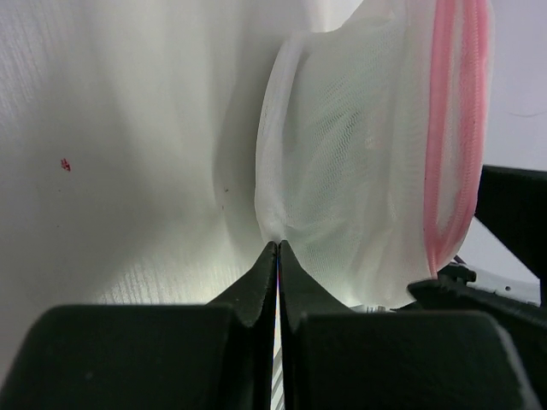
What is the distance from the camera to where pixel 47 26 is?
0.081 meters

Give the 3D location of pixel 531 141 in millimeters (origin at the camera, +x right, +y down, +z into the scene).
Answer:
(435, -112, 570)

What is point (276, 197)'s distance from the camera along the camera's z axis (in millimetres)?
159

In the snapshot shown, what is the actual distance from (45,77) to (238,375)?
0.084 meters

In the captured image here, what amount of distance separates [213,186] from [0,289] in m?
0.090

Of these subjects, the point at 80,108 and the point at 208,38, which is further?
the point at 208,38

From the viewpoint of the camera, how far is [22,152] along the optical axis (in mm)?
80

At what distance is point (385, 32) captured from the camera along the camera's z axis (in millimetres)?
141

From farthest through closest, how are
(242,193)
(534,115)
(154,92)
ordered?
(534,115) > (242,193) > (154,92)

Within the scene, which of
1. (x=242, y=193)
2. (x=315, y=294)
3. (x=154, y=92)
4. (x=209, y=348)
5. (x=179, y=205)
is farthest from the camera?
(x=242, y=193)

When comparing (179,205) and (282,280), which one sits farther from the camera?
(179,205)

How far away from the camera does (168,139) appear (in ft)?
0.409

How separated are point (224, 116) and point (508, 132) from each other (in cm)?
60.4

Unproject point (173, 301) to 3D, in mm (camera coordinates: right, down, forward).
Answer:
(-44, 40, 140)

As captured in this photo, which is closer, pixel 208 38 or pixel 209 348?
pixel 209 348

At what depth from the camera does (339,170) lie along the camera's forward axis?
0.496 ft

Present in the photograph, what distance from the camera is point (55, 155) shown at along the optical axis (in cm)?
8.7

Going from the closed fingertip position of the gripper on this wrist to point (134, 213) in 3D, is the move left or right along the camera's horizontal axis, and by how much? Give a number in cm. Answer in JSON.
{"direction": "left", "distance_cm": 4.8}

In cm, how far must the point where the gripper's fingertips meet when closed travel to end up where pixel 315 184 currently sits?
3.5

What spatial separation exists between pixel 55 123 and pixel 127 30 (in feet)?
0.124

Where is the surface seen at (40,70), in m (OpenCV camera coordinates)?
(-0.058, -0.033, 0.081)

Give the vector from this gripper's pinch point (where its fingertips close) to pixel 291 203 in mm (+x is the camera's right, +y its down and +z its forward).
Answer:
(8, -20, 11)

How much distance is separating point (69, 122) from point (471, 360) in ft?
0.332

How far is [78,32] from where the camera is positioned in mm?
88

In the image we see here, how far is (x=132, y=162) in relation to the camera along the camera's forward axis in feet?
0.362

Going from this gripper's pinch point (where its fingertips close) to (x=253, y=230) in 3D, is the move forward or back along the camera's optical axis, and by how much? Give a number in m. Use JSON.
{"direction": "forward", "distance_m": 0.053}
